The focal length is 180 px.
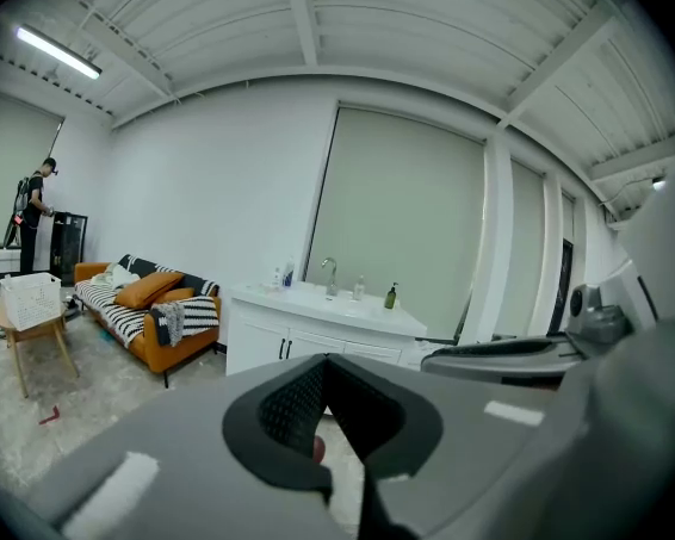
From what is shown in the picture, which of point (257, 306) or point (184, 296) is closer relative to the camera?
point (257, 306)

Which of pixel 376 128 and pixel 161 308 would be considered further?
pixel 376 128

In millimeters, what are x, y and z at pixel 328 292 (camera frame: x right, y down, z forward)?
(-63, 161, 1262)

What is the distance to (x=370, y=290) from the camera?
151.6 cm

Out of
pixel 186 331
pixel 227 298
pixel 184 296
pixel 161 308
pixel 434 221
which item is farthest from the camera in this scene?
pixel 434 221

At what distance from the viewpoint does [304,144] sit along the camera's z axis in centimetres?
130.2

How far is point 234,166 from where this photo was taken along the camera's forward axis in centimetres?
132.0

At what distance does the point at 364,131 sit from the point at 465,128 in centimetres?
108.4

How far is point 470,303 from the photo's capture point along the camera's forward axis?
154.2 cm

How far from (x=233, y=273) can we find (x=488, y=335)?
7.650ft

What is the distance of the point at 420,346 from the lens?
1458mm

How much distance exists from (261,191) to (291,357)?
4.091 ft

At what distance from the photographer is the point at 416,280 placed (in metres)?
1.527

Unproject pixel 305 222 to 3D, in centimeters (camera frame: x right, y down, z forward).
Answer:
(-23.7, -36.2, 131.7)

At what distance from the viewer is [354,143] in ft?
4.812

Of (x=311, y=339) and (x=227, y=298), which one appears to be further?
(x=227, y=298)

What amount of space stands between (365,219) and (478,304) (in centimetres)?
130.5

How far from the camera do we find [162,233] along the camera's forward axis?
135.3 centimetres

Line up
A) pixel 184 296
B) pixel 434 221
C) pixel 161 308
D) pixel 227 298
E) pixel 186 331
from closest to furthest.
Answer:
pixel 161 308 < pixel 186 331 < pixel 184 296 < pixel 227 298 < pixel 434 221

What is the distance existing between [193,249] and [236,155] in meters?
0.946

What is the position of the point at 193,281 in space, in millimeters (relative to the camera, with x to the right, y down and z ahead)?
(-1228, 107, 1279)

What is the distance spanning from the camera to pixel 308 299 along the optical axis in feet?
3.349

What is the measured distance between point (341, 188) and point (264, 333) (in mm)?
1280
